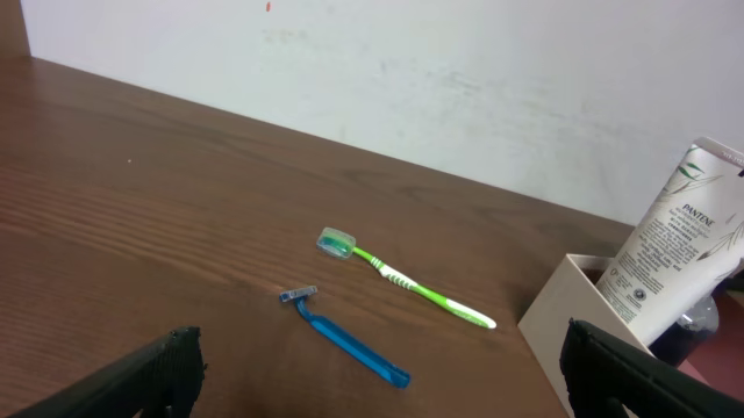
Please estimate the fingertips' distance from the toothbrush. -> 27.3 cm
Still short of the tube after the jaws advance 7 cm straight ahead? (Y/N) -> Y
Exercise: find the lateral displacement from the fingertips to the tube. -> 19.7 cm right
